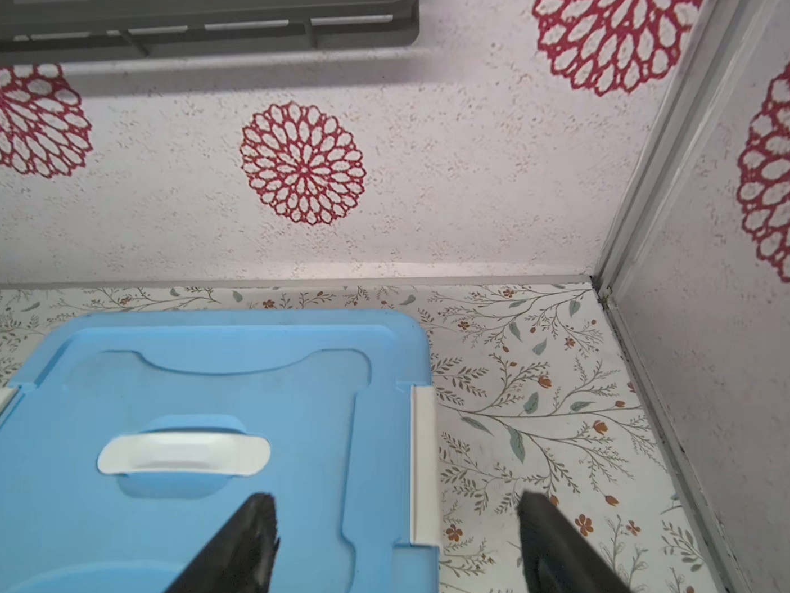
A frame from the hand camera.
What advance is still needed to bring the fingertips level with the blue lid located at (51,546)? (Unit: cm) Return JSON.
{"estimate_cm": 7}
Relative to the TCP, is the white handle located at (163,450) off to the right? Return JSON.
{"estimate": false}
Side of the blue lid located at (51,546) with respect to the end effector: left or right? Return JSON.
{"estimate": "left"}
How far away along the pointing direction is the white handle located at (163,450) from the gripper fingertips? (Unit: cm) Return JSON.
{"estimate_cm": 12}
